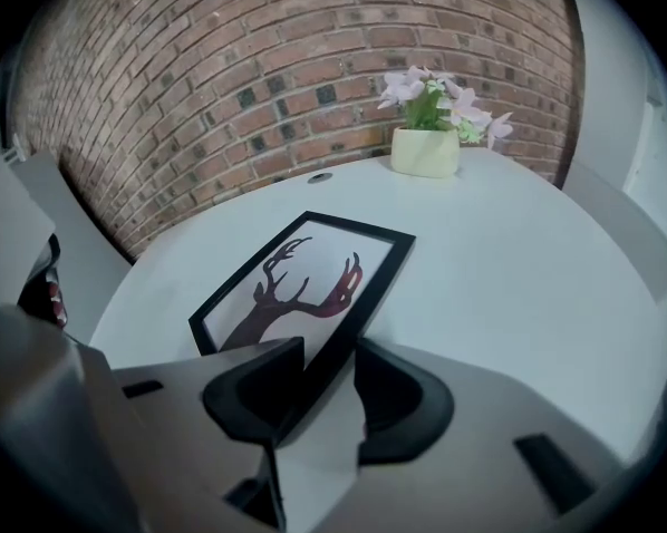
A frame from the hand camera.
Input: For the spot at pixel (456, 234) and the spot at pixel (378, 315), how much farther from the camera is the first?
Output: 2.9 cm
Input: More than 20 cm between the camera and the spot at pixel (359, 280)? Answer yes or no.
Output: no
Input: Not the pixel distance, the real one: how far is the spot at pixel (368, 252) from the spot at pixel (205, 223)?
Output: 43.8 cm
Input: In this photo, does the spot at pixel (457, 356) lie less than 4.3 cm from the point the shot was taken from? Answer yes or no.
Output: no
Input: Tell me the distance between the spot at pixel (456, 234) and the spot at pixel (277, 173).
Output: 44.1 cm
